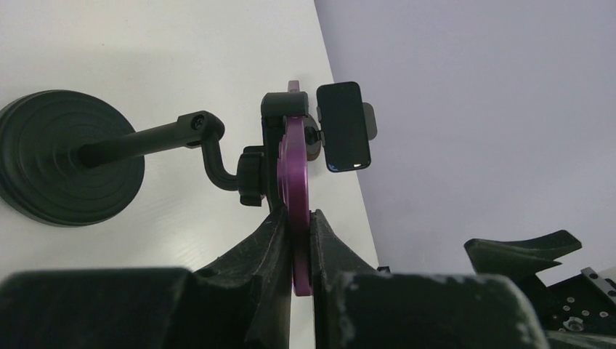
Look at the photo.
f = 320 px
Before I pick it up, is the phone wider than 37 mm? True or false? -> true
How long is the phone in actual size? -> Measured end to end, the phone is approximately 147 mm.
